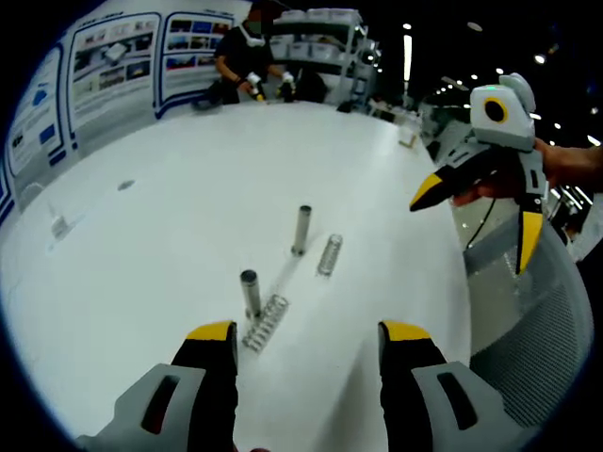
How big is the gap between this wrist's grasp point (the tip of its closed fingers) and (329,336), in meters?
0.048

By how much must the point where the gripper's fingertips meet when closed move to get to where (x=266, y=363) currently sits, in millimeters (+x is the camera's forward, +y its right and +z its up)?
(10, -33, -42)

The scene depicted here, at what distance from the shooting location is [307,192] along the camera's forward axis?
31.0cm

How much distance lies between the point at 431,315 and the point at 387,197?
230 millimetres

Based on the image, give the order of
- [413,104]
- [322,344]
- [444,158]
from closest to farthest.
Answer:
[322,344] → [444,158] → [413,104]

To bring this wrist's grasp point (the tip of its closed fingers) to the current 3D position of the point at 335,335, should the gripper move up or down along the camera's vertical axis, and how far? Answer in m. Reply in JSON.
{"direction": "down", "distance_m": 0.030}

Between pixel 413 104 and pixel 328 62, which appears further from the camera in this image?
pixel 413 104

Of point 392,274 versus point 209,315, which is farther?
point 392,274

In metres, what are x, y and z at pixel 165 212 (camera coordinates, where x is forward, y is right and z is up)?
(0.229, -0.194, 0.025)

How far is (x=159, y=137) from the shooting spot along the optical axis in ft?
1.560

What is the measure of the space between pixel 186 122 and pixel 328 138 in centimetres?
58.3

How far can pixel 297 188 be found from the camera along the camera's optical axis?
12.34 inches

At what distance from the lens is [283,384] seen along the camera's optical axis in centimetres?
11.5

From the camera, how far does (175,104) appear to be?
4.941 ft

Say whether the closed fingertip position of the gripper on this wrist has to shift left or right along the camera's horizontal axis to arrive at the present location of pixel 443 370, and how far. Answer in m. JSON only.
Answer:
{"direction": "right", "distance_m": 0.050}

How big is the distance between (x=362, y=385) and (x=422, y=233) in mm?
243

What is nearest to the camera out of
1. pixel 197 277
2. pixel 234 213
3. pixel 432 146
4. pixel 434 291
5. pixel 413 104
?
pixel 197 277

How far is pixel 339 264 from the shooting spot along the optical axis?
0.693 feet

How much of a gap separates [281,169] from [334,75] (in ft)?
7.853

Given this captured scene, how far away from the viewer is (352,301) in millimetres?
178

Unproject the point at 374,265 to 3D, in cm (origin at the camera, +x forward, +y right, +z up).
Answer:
(21.7, 8.0, -3.9)

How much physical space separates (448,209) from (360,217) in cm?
25.6

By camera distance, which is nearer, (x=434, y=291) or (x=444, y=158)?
(x=434, y=291)

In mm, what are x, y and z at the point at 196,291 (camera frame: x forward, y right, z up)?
(160, -100, -56)

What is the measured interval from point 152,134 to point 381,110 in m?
5.465

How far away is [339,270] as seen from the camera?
0.671 feet

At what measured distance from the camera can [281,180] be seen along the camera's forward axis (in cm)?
32.8
